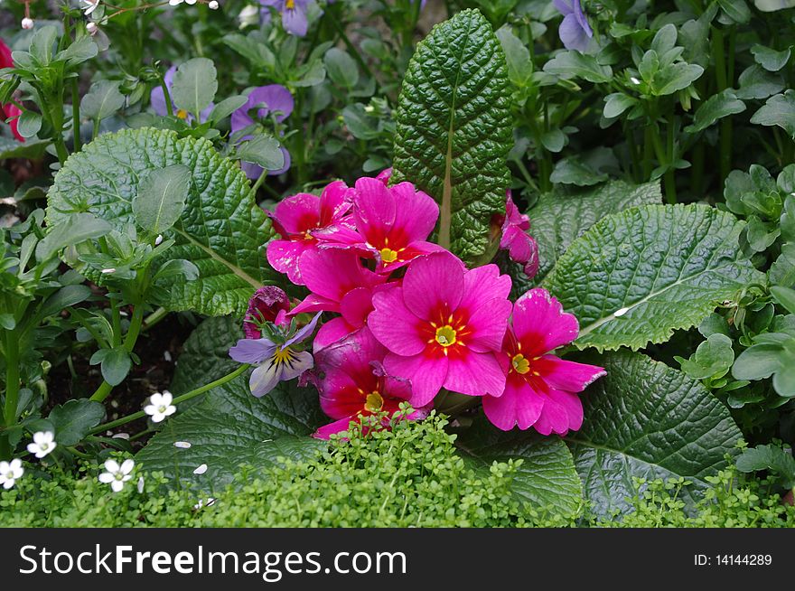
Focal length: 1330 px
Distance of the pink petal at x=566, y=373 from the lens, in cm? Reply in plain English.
The pink petal at x=566, y=373 lies at roughly 35.2 cm from the camera.
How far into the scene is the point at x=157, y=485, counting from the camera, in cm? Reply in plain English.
Along the camera's viewing axis, the point at x=157, y=485 is 32.8 cm out.
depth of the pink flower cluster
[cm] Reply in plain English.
Measured from the camera, the pink flower cluster is 34.9 cm away.
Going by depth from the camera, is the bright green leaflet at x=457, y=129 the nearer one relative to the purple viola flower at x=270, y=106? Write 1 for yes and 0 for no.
1
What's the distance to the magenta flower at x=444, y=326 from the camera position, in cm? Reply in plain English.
The distance from the camera to the magenta flower at x=444, y=326 comes out to 35.1 cm.
